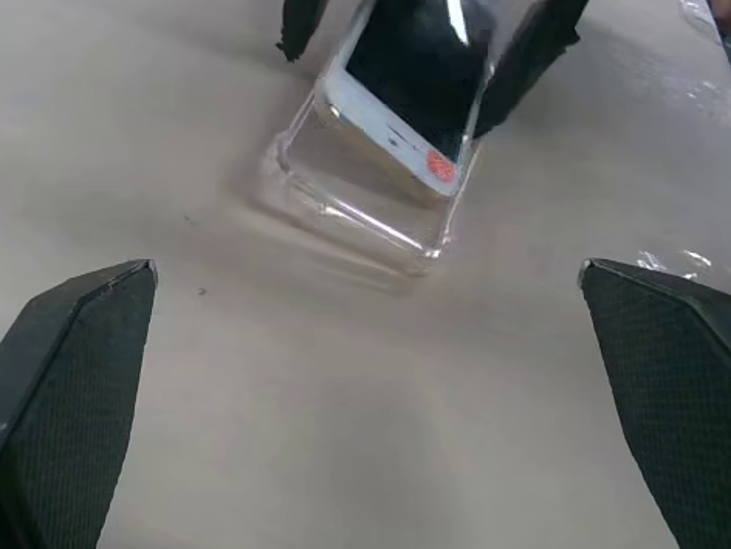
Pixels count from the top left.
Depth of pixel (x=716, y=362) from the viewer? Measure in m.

0.071 metres.

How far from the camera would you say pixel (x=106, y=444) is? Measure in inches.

3.0 inches.

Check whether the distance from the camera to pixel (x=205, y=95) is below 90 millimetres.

Nope.

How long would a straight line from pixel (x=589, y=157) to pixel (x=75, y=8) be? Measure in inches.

7.9 inches.

